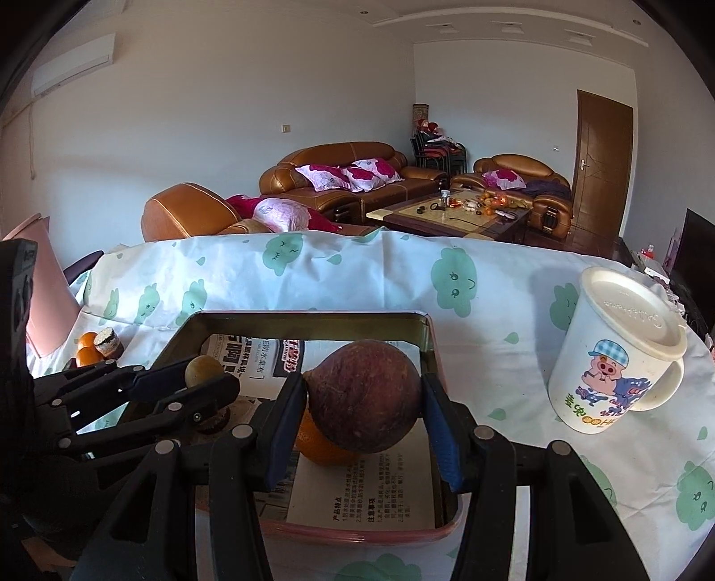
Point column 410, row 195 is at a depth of 2.658 m.
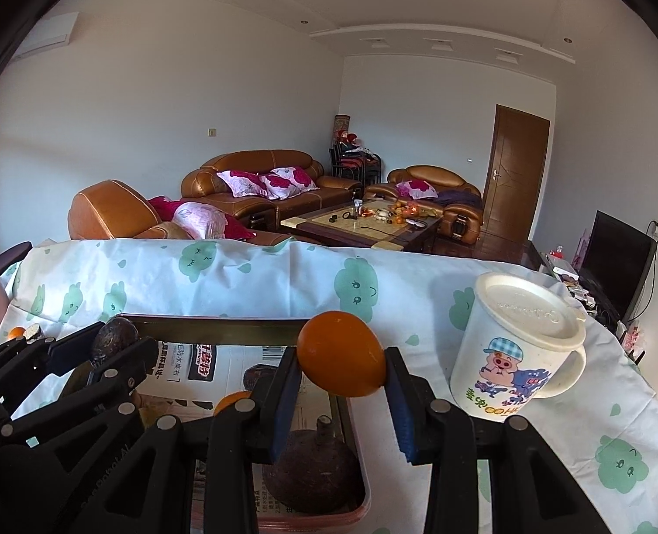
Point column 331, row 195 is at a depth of 3.009 m.
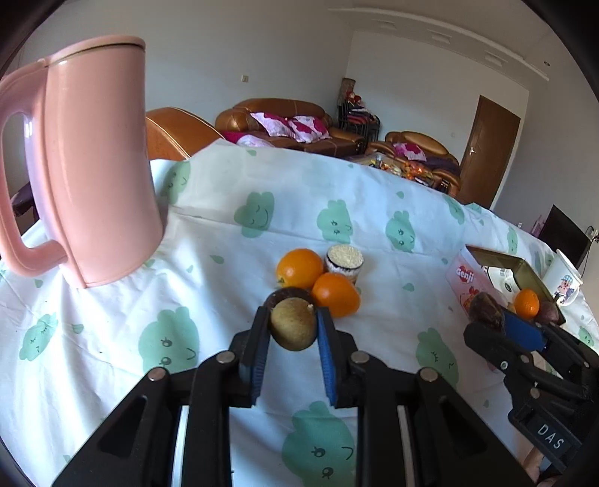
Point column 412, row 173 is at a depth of 1.816 m.
